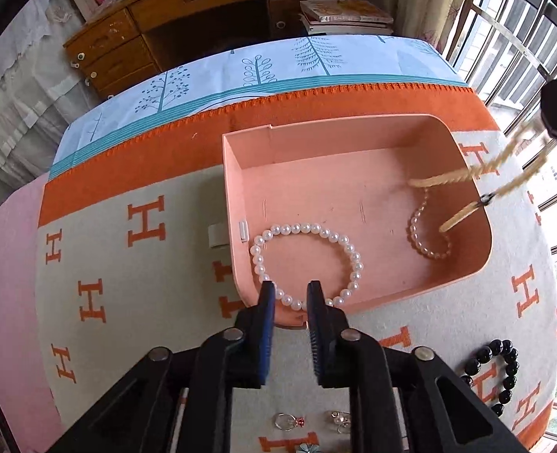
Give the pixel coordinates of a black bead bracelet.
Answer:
(496,374)

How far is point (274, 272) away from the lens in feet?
0.567

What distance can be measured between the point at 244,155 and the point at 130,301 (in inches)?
6.43

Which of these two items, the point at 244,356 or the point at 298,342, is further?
the point at 298,342

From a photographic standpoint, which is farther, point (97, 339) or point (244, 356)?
point (97, 339)

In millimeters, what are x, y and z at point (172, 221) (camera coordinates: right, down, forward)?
(-93, -5, 199)

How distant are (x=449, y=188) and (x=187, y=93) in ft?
0.994

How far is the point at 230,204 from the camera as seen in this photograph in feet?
0.468

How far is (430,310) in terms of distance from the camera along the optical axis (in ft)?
0.502

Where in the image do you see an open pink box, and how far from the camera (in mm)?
[249,182], 198 mm

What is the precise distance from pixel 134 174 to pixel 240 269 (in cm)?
17.4

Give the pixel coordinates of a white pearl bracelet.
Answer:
(308,233)

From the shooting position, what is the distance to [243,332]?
7.3cm

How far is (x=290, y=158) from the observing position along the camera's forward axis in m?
0.196

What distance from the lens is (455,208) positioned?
0.158 m

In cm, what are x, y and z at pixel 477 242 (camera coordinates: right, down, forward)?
(14.6, 1.2, 13.3)

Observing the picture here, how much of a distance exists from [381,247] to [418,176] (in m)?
0.075

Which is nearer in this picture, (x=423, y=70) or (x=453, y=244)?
(x=453, y=244)

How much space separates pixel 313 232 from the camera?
177mm

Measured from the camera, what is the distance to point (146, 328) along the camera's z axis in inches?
6.77
